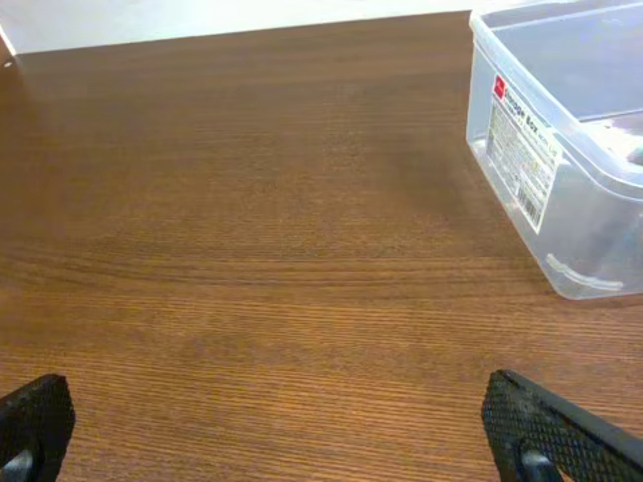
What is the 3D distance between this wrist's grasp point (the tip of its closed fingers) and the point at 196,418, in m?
0.15

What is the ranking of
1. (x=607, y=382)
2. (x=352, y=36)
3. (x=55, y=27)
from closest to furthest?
(x=607, y=382), (x=352, y=36), (x=55, y=27)

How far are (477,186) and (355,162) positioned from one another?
94 millimetres

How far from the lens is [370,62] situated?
1.545 feet

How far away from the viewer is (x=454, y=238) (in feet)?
0.96

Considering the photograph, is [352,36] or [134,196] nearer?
[134,196]

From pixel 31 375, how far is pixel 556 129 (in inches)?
12.54

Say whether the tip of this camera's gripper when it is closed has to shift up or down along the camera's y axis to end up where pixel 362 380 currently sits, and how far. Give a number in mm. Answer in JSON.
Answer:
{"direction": "down", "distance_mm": 40}

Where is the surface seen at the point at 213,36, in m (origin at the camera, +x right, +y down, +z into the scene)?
(-0.144, -0.272, 0.567)

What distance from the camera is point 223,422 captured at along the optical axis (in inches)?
8.72

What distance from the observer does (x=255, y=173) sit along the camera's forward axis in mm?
360

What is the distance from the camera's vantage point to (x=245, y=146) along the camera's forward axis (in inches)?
15.25

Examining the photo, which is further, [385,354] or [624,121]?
[624,121]

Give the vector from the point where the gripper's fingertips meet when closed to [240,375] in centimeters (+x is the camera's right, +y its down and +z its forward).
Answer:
(-3.5, 4.1, 14.4)

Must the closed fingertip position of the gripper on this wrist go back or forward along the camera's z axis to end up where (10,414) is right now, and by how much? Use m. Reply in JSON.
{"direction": "back", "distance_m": 0.025}

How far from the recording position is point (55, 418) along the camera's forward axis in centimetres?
8.4

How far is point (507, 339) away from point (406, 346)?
53mm

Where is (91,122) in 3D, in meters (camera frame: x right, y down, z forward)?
(-0.249, -0.129, 0.449)

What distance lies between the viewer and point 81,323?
0.888ft

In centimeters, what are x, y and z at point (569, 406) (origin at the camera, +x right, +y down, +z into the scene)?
(4.3, 2.9, 7.9)

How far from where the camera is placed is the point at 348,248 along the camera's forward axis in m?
0.29

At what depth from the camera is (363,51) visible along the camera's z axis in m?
0.49

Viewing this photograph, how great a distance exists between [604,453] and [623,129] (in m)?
0.36

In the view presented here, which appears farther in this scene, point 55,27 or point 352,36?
point 55,27

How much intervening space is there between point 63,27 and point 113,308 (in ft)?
1.71

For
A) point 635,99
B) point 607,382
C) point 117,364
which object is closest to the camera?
point 607,382

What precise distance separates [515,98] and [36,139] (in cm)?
45.3
